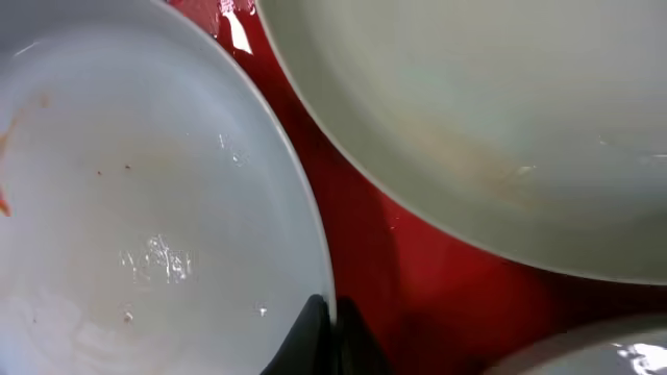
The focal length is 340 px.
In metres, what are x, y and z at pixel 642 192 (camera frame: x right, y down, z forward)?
(0.084, 0.002, 0.090)

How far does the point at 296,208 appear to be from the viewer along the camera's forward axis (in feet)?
0.325

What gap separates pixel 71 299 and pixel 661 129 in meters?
0.194

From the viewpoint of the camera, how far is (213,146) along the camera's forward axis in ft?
0.350

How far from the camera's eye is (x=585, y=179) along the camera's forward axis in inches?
3.65

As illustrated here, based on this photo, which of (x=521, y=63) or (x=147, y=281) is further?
(x=147, y=281)

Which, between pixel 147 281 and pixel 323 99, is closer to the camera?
pixel 323 99

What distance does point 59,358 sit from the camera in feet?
0.411

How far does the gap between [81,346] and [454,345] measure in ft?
0.434

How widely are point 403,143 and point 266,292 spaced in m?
0.063

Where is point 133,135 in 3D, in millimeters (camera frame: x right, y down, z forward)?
(-65, -17, 111)

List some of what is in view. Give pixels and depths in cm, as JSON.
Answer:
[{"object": "smeared plate", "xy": [137, 208], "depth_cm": 11.5}, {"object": "red tray", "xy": [418, 281], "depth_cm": 10.7}]

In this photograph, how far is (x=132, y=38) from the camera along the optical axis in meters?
0.102

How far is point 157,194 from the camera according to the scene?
0.369ft

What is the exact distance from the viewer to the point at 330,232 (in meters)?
0.108

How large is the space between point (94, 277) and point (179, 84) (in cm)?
7.7

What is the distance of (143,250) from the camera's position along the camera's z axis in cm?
11.5
